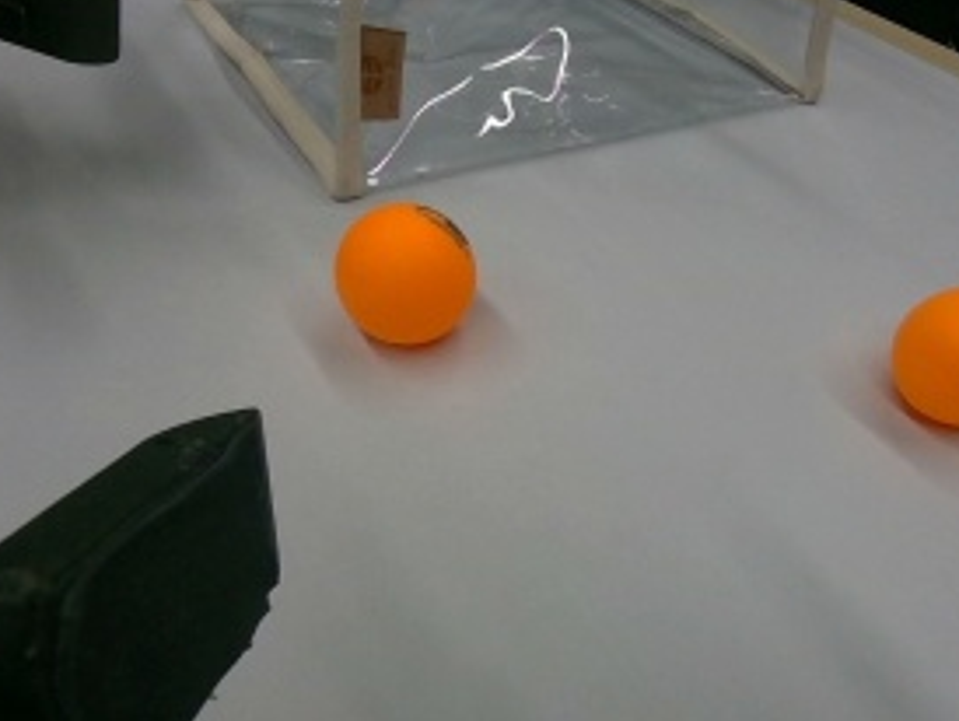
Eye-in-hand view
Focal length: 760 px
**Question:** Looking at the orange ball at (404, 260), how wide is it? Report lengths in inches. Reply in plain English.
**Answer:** Maybe 1.5 in.

